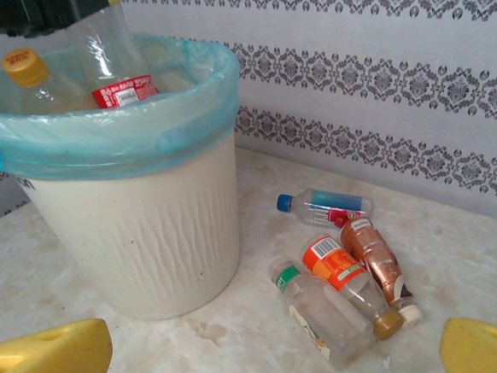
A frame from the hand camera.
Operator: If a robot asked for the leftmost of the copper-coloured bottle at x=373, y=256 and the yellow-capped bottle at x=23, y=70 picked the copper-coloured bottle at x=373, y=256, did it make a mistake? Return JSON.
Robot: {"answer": "yes"}
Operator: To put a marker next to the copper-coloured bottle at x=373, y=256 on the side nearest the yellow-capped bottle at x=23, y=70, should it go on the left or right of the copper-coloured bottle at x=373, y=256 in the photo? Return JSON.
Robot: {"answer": "left"}
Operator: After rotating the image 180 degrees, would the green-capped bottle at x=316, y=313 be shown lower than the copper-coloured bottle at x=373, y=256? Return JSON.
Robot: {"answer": "no"}
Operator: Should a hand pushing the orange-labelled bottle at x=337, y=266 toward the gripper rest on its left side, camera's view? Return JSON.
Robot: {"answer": "no"}
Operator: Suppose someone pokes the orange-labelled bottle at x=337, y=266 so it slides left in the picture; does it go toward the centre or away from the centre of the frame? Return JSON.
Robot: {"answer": "toward the centre"}
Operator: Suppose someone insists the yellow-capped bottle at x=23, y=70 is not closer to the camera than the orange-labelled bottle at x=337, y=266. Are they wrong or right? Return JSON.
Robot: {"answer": "wrong"}
